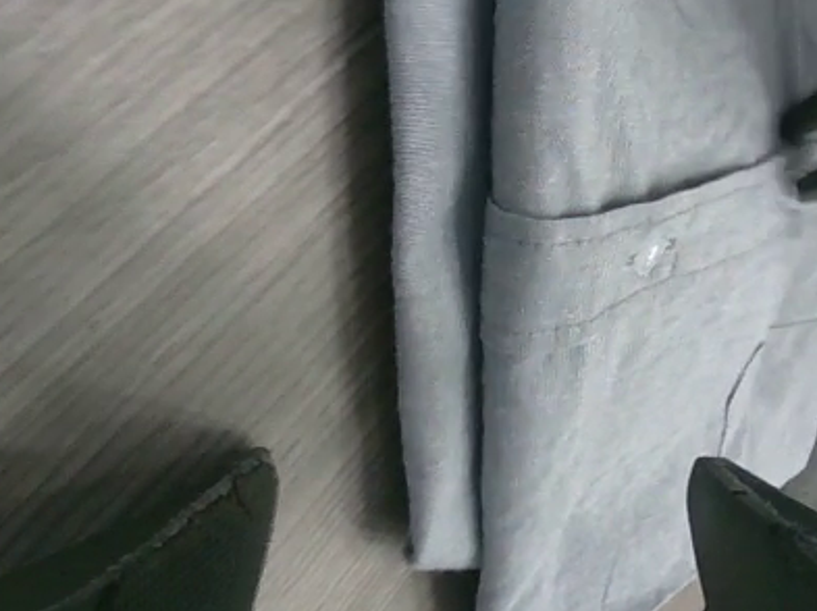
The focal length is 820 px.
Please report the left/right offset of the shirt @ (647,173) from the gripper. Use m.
right 0.036 meters
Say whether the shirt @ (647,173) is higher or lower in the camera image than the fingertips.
higher
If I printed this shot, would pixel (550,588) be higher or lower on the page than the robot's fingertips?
lower
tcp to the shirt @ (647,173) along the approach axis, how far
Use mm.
~67 millimeters
